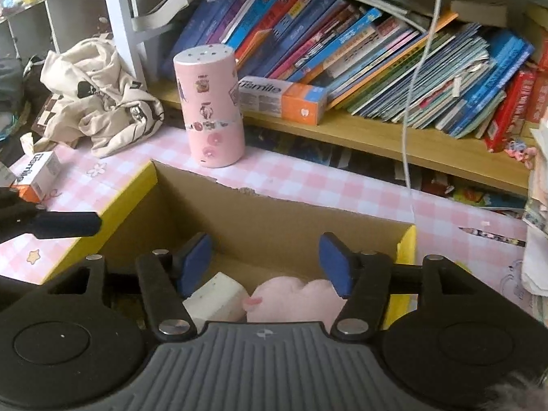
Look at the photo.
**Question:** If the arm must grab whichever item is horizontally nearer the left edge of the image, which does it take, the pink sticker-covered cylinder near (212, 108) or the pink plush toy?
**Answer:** the pink sticker-covered cylinder

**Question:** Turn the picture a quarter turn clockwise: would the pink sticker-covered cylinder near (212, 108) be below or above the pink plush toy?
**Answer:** above

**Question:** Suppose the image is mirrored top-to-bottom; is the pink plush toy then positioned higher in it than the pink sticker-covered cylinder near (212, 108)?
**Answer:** yes

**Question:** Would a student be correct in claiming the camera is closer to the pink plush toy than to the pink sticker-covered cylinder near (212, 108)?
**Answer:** yes

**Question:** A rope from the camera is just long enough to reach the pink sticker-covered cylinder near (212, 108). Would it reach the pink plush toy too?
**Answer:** yes

